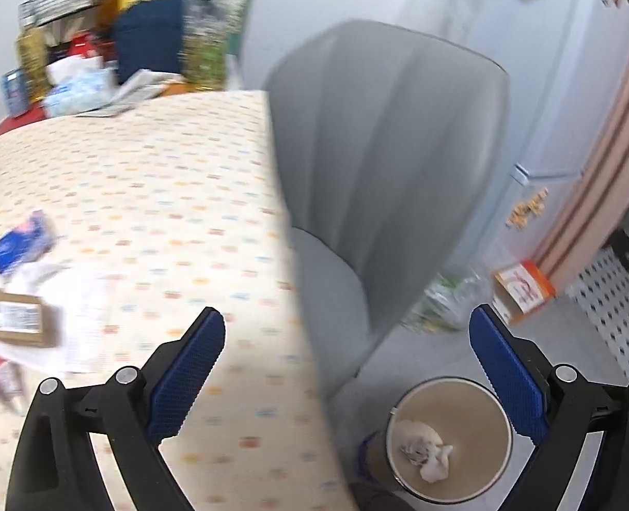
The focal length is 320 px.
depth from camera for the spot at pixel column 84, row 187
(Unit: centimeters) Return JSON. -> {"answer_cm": 29.4}
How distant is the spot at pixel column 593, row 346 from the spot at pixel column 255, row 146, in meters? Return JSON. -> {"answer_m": 1.573}
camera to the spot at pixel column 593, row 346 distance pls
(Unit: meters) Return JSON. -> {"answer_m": 0.988}
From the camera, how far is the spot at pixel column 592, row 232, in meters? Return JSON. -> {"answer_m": 0.878}
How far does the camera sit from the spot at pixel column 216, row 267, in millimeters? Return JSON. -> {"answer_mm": 246}
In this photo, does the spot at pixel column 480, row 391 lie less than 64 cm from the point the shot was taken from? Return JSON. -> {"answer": true}
